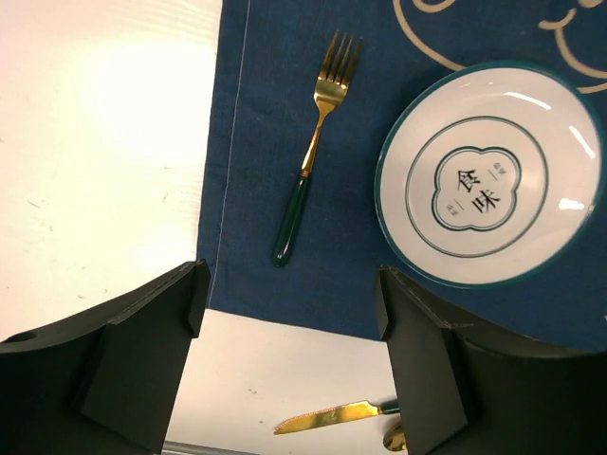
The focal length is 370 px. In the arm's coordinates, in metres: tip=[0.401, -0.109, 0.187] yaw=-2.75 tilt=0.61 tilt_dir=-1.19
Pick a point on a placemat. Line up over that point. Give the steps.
Placemat: at (418, 40)
Spot straight below the gripper: (295, 198)
Error right in the image ≈ 0.092 m
Error up in the image ≈ 0.121 m
Image right, in the arm's axes = (cos(yaw), sin(yaw)) = (cos(-2.75), sin(-2.75)) = (-0.924, -0.382)
Image up, in the arm's axes = (-sin(yaw), cos(yaw)) = (0.382, -0.924)
Move = error right · image right + error up · image up = 0.092 · (-0.924, -0.382) + 0.121 · (0.382, -0.924) = (-0.039, -0.147) m
Target = tip + move = (0.401, -0.109) + (-0.039, -0.147) = (0.362, -0.256) m
Length of the move = √((-0.039)² + (-0.147)²) = 0.152 m
Lined up before the move (within 0.02 m)? 0.152 ≥ 0.02, so no
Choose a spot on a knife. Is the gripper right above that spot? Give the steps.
Knife: at (355, 411)
Spot straight below the gripper: (295, 198)
Error right in the image ≈ 0.063 m
Error up in the image ≈ -0.225 m
Image right, in the arm's axes = (cos(yaw), sin(yaw)) = (cos(-2.75), sin(-2.75)) = (-0.924, -0.382)
Image up, in the arm's axes = (-sin(yaw), cos(yaw)) = (0.382, -0.924)
Move = error right · image right + error up · image up = 0.063 · (-0.924, -0.382) + (-0.225) · (0.382, -0.924) = (-0.144, 0.184) m
Target = tip + move = (0.401, -0.109) + (-0.144, 0.184) = (0.257, 0.075) m
Length of the move = √((-0.144)² + 0.184²) = 0.234 m
Lined up (within 0.02 m)? 0.234 ≥ 0.02, so no
